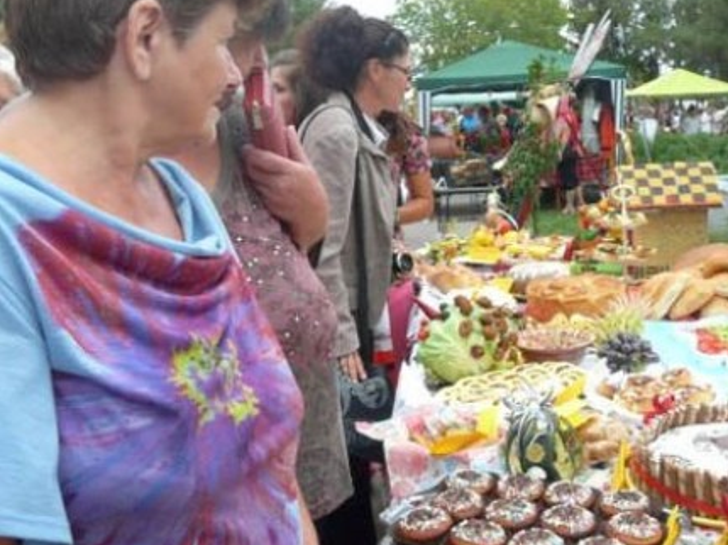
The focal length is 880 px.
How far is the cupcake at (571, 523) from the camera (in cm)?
190.5
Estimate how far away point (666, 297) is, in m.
3.990
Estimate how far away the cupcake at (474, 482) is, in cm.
213.6
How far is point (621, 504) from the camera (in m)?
1.960
